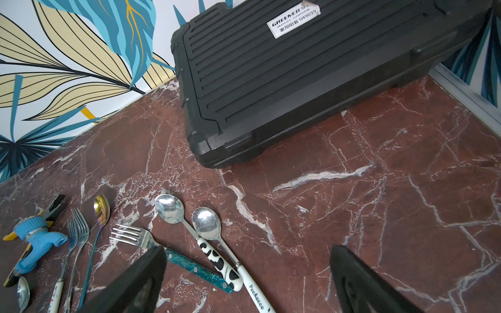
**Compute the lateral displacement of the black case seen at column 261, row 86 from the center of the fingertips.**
0.018 metres right

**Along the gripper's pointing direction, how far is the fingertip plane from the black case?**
0.176 metres

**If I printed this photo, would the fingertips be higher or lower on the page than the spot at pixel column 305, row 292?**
Higher

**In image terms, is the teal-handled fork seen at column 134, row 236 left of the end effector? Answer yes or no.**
Yes

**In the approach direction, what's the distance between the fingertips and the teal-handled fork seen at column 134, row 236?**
0.145 metres

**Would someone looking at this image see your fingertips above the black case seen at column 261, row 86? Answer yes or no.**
No

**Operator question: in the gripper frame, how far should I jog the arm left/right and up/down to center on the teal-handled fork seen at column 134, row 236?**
0.192 metres left, then 0.164 metres down

